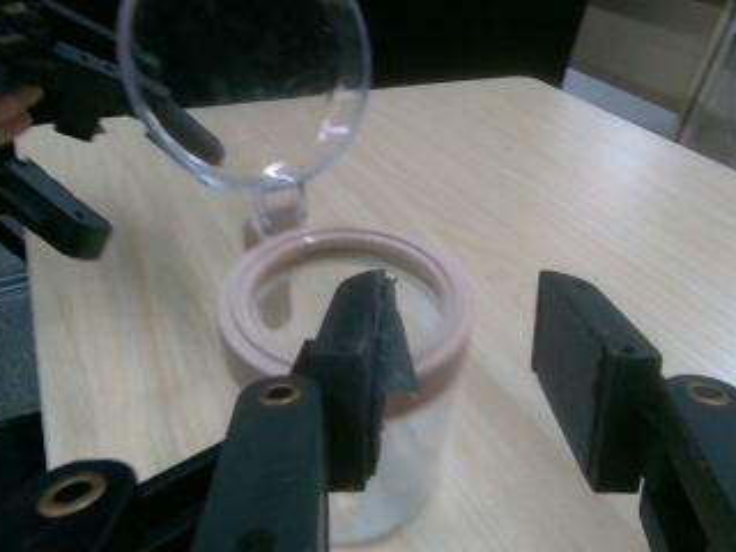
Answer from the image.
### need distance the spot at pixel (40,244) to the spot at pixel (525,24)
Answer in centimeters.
Approximately 109.9 cm

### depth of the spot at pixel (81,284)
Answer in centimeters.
Approximately 30.2 cm

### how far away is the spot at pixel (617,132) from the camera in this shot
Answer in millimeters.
Approximately 548 mm

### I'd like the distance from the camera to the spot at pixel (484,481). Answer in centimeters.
Approximately 20.5 cm

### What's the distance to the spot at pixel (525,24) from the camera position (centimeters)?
Approximately 109.7 cm

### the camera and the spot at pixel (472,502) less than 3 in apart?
No

